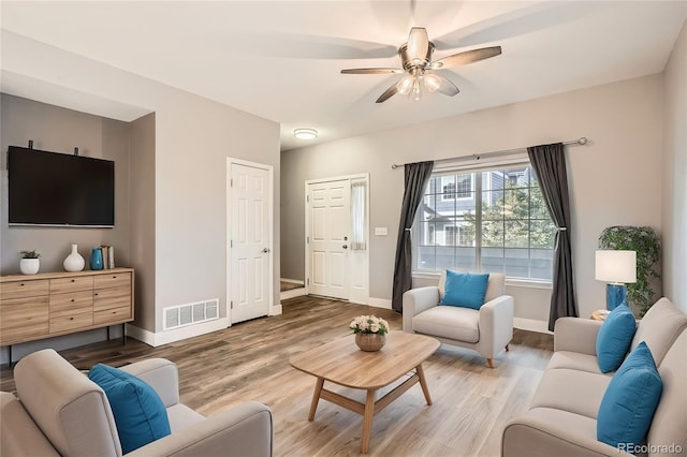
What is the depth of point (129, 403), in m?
1.14
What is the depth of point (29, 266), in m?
3.32
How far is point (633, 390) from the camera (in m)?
1.24
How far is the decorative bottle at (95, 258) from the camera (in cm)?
378.9
